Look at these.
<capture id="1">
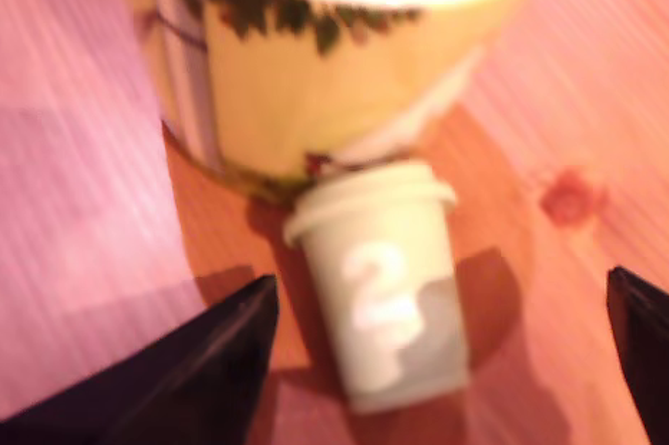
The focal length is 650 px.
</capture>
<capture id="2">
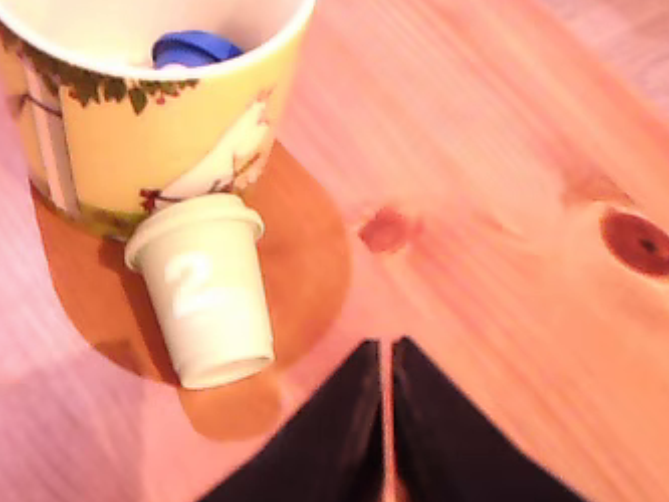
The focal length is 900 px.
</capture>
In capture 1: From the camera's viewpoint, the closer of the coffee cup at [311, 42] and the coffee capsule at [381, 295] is the coffee cup.
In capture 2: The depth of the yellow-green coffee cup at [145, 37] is 28.0 centimetres.
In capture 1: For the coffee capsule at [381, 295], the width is 2.7 centimetres.
